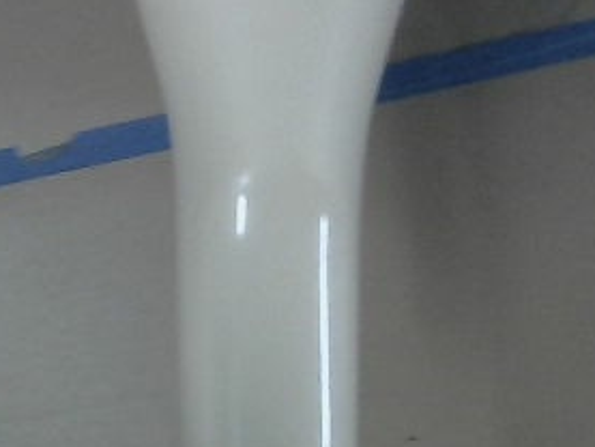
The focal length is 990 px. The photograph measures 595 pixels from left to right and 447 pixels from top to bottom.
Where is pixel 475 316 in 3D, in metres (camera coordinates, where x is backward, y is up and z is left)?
(-0.305, -0.028, -0.053)

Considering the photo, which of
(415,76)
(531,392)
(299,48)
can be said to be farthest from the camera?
(531,392)

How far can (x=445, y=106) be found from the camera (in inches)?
11.27

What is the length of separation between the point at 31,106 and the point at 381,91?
0.10m

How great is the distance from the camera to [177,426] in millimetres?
300

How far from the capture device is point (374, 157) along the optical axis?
0.29m

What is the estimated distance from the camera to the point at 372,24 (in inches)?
4.60

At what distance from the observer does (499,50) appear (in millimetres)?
285

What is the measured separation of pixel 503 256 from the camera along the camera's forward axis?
301 millimetres

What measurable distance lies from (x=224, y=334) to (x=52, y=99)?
0.17m

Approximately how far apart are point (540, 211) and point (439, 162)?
0.03 m

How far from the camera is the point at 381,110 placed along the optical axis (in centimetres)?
28.4

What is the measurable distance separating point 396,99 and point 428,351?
0.254ft

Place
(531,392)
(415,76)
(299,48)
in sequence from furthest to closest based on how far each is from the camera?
(531,392), (415,76), (299,48)

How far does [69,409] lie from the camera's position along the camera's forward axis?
11.55 inches

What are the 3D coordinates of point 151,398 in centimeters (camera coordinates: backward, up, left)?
(-29.6, -5.3, 4.4)

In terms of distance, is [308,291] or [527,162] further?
[527,162]

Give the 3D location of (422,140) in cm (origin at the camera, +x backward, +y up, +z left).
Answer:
(-28.8, 2.3, -3.5)

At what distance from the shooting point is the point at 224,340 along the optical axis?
0.12 meters

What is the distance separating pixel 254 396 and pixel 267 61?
3.8cm

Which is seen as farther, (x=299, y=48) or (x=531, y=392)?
(x=531, y=392)

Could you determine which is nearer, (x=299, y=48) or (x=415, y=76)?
(x=299, y=48)
